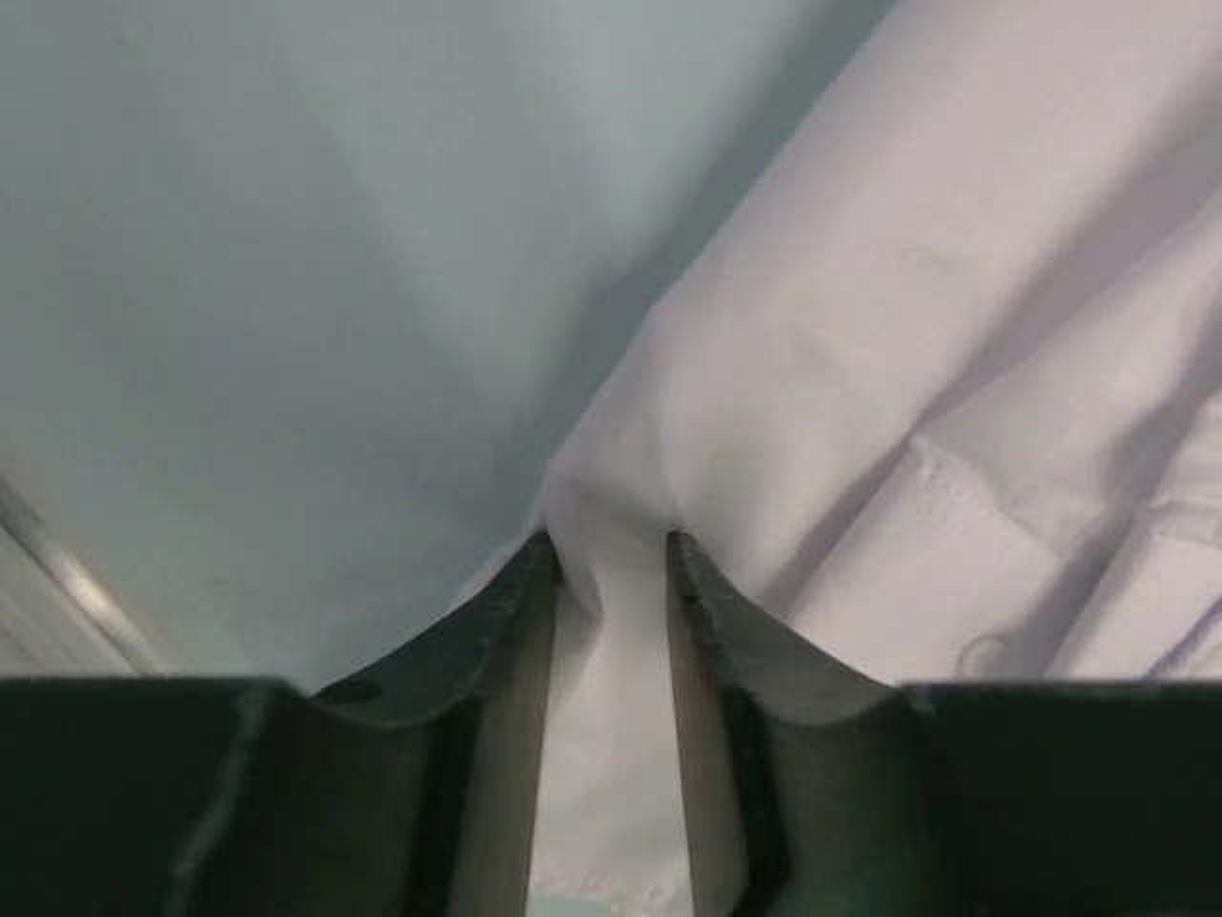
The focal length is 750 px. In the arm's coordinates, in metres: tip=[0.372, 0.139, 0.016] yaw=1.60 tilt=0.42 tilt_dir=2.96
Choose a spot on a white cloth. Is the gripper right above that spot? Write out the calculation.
White cloth: at (919, 386)
Spot straight below the gripper: (605, 542)
Error right in the picture ≈ 0.056 m
Error up in the picture ≈ 0.033 m
Picture right, in the arm's axes = (cos(yaw), sin(yaw)) = (cos(1.60), sin(1.60)) = (-0.029, 1.000)
Picture up, in the arm's axes = (-sin(yaw), cos(yaw)) = (-1.000, -0.029)
Move = error right · picture right + error up · picture up = 0.056 · (-0.029, 1.000) + 0.033 · (-1.000, -0.029) = (-0.035, 0.055) m
Target = tip + move = (0.372, 0.139) + (-0.035, 0.055) = (0.337, 0.194) m
Distance to move = √((-0.035)² + 0.055²) = 0.065 m
Lined up (within 0.02 m)? 0.065 ≥ 0.02, so no
